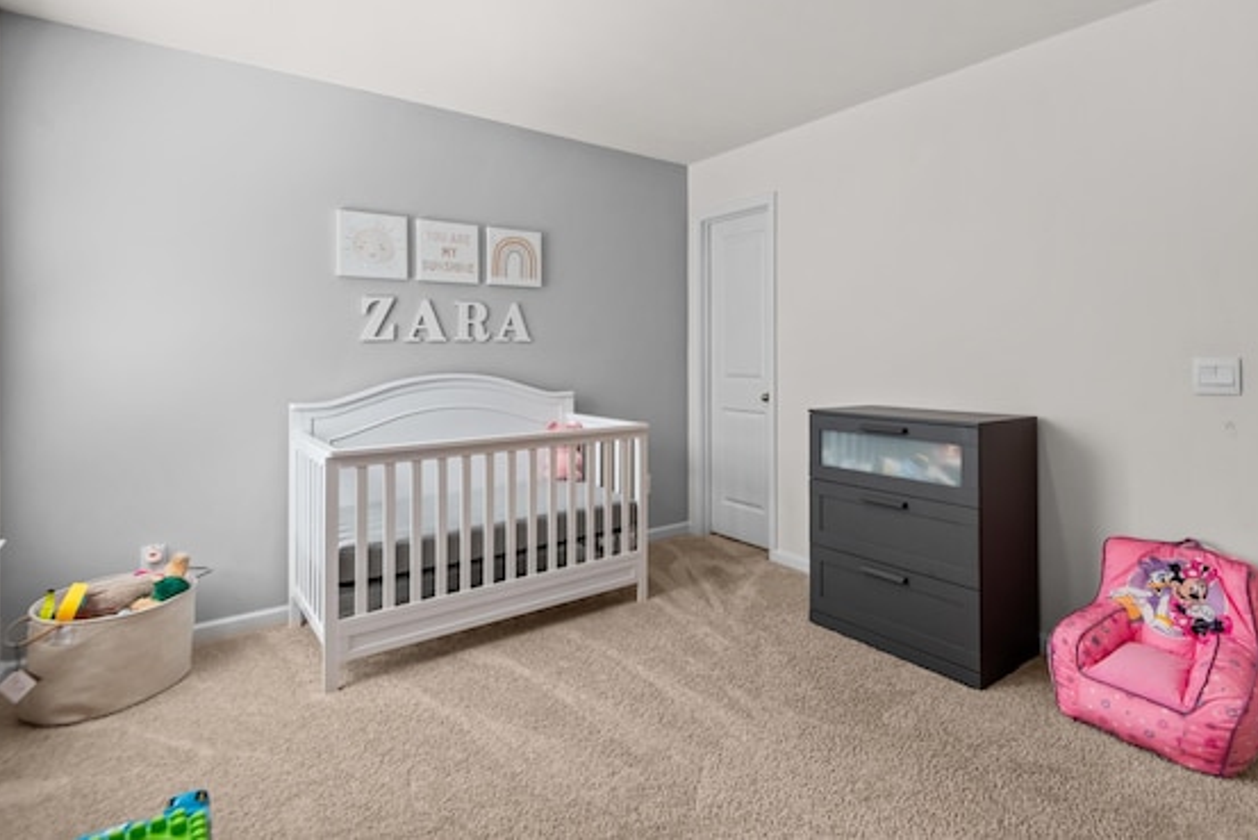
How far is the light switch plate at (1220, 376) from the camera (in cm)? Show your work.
Edges: (1192, 376), (1241, 376)
True size: about 15.4 cm
Size in the image = 1241 - 1192 = 49 px
Focal length: about 680 px
Distance = focal length * true size / size in the image = 680 * 15.4 / 49 = 213.7 cm
